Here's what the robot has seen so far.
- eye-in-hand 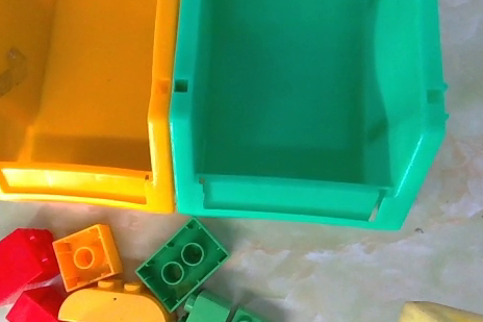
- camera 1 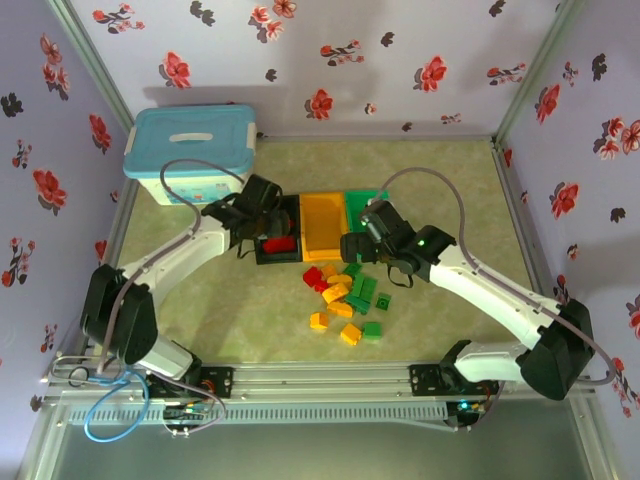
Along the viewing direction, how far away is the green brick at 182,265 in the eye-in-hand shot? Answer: 0.239 meters
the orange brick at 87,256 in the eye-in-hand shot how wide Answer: 0.035 meters
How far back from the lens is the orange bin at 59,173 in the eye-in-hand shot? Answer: 0.231 meters
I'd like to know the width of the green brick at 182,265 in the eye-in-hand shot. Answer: 0.031 meters
